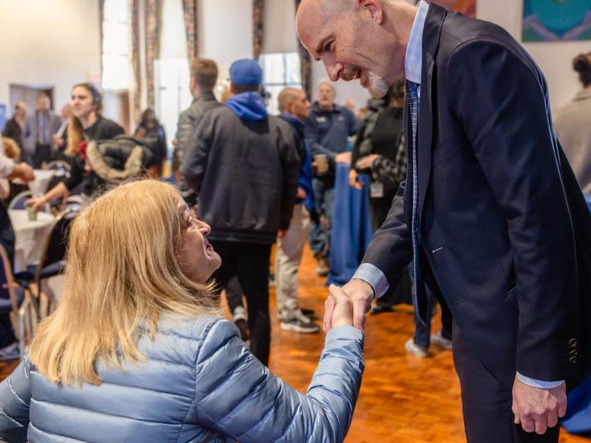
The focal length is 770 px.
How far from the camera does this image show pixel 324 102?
7394 mm

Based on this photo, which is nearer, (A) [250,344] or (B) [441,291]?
(B) [441,291]

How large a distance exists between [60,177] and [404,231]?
524 cm

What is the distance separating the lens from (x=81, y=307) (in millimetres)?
1306

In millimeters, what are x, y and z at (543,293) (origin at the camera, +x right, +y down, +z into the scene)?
(406, 118, 1253)

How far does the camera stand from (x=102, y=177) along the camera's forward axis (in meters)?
4.66

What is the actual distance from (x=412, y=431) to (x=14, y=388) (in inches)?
87.9

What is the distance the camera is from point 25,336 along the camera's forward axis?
15.1 ft

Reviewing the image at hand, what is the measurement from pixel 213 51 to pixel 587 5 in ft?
23.0

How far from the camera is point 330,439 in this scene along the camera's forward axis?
1.30m

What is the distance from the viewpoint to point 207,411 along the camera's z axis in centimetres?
120

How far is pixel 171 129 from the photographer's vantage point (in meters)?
16.1

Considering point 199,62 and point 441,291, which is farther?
point 199,62

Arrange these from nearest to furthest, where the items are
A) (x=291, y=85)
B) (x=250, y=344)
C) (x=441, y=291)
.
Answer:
(x=441, y=291) → (x=250, y=344) → (x=291, y=85)

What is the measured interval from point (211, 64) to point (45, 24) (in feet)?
35.1

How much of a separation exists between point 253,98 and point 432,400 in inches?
66.4

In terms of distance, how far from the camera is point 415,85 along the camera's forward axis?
4.58 feet

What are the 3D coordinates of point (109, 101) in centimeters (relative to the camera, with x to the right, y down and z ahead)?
(-383, -248, 1581)

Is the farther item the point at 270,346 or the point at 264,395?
the point at 270,346

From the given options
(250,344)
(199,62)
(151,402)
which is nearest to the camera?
(151,402)

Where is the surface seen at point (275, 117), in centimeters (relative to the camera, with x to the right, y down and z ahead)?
(-10, -52, 384)

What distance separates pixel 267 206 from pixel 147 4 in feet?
42.7

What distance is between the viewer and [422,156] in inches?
53.9
